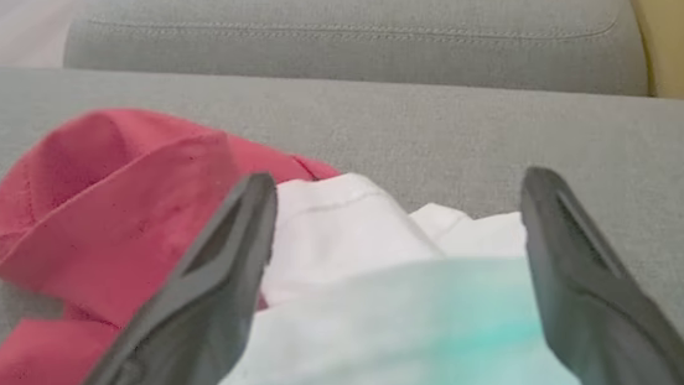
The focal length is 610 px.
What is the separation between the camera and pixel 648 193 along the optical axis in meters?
0.261

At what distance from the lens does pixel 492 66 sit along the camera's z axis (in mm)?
504

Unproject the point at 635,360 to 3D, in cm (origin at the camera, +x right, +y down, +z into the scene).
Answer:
(3.5, 2.0, 7.1)

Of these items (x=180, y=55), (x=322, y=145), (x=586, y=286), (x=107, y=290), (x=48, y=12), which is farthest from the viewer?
(x=48, y=12)

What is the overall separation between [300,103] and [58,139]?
0.138 metres

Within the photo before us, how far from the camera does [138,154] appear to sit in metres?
0.238

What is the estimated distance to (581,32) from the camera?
1.645 ft

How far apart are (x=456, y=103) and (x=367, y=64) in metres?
0.200

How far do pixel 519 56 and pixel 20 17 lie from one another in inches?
53.64

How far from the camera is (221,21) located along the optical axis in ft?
1.815

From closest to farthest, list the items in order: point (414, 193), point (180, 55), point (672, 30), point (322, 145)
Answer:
point (414, 193) → point (322, 145) → point (672, 30) → point (180, 55)

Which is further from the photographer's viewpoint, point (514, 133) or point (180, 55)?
point (180, 55)

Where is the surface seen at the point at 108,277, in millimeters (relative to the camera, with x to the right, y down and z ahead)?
(-78, 28, 215)

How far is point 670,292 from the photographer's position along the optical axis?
0.215 metres

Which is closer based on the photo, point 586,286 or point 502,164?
point 586,286

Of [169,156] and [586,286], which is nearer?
[586,286]

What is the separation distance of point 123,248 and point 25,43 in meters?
1.331

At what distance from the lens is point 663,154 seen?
0.941 feet

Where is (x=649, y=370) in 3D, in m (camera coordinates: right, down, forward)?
(0.036, 0.021, 0.070)

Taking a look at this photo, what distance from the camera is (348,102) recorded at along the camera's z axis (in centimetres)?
35.0

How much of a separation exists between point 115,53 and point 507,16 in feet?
1.181

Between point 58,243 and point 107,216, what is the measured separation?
0.062ft

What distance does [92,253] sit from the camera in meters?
0.217
